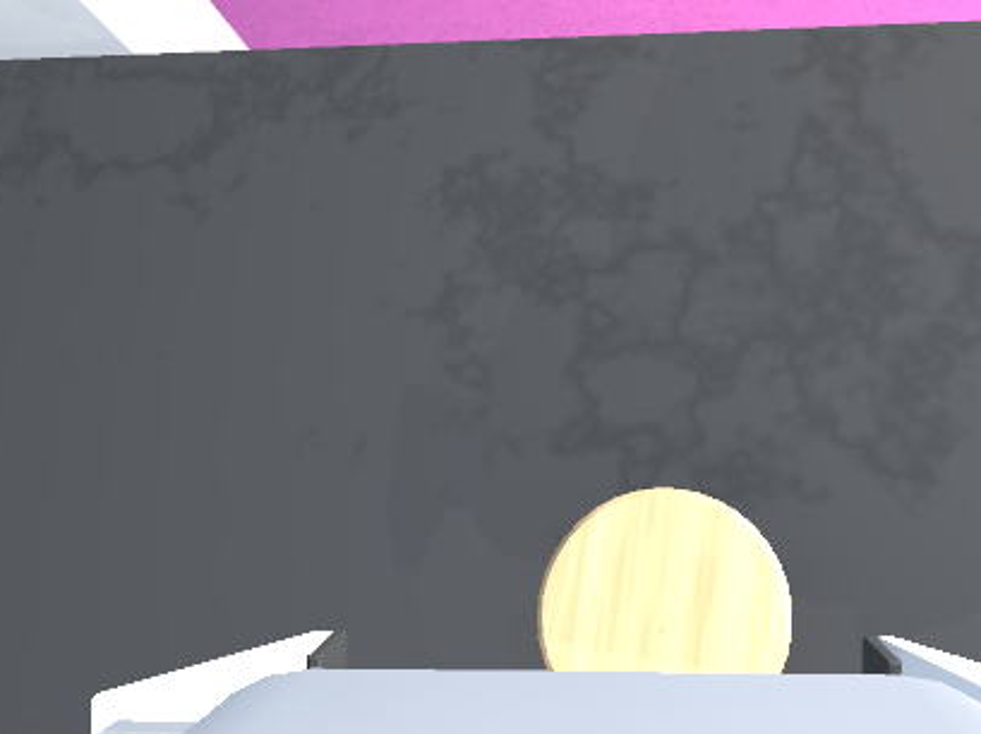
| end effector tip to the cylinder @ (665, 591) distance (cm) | 1.7 |
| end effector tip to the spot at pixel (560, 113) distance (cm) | 14.2 |
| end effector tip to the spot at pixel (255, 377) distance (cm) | 12.1 |
